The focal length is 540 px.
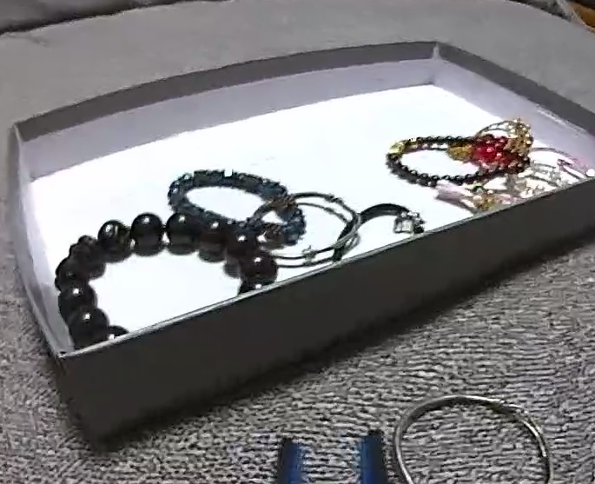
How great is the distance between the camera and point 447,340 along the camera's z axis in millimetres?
171

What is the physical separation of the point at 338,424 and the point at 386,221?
4.29 inches

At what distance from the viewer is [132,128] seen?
28.9 centimetres

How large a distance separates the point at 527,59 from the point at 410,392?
1.514ft

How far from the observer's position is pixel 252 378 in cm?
15.7

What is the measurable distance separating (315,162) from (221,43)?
260mm

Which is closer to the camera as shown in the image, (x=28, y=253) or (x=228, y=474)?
(x=228, y=474)

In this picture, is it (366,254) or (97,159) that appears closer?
(366,254)

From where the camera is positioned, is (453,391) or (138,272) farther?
(138,272)

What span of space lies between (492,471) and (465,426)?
17 millimetres

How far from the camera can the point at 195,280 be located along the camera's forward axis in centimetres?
19.9

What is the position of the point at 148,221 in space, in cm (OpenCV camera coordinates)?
(-6.0, -0.9, 21.1)

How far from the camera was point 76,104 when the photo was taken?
266mm

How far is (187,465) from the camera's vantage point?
0.133 m

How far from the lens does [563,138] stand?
297 mm

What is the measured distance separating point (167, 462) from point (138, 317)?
0.062 m

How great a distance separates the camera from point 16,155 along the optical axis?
0.794 ft

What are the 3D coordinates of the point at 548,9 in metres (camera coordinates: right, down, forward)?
(0.446, -0.445, 0.845)

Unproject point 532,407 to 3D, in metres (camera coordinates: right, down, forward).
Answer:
(0.073, 0.050, 0.148)

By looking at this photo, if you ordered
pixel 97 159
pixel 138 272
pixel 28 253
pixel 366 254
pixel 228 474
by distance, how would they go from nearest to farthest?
pixel 228 474
pixel 366 254
pixel 28 253
pixel 138 272
pixel 97 159

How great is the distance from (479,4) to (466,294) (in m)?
0.710

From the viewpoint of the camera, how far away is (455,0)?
759 mm

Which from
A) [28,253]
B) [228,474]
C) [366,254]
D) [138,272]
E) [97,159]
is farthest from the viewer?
[97,159]
